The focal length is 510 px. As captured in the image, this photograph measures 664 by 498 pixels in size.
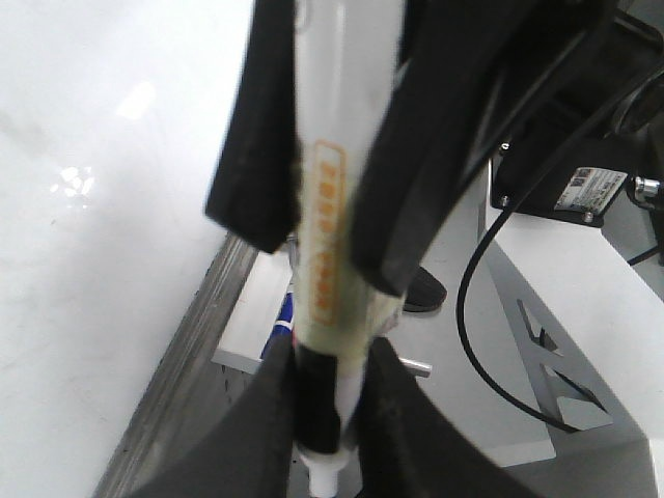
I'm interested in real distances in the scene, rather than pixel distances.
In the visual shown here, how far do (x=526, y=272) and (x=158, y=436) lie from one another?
0.32 metres

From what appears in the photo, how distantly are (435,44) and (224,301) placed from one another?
19.9 centimetres

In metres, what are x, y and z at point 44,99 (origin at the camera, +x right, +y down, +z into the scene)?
(-0.118, -0.053, 0.211)

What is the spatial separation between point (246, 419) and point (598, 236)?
0.43 metres

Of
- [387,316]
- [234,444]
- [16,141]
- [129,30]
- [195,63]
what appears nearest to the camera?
[234,444]

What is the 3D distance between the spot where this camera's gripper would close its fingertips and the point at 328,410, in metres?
0.02

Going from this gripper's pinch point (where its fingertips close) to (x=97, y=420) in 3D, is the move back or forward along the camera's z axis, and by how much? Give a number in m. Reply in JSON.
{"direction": "forward", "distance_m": 0.078}

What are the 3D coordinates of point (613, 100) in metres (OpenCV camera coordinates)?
(0.177, -0.081, 0.326)

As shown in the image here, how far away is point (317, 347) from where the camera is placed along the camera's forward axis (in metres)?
0.09

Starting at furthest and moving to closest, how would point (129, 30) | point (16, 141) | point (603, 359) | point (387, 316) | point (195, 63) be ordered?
point (603, 359) > point (195, 63) > point (129, 30) > point (16, 141) > point (387, 316)

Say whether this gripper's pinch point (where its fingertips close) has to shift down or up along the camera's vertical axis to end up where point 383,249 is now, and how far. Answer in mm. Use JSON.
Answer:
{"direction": "up", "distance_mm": 30}

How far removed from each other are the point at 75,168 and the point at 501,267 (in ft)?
1.12

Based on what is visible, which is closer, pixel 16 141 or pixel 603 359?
pixel 16 141

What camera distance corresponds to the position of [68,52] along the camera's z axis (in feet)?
0.74

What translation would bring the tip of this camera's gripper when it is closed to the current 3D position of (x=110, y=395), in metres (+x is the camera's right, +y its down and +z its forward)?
(-0.086, 0.032, 0.085)

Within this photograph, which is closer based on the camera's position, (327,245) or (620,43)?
(327,245)

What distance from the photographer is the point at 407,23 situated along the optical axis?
2.96 inches

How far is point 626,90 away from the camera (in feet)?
1.06

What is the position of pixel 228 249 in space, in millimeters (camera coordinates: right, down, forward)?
(-54, 11, 266)

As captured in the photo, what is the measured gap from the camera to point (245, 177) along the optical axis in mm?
80

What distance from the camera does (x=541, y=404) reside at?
0.49 m

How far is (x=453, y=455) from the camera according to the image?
2.78 inches

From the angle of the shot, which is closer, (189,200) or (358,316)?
(358,316)

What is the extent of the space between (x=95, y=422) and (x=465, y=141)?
0.18 meters

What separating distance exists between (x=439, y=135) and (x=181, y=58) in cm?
24.1

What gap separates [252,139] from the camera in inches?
3.04

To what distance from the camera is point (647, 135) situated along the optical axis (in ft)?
1.21
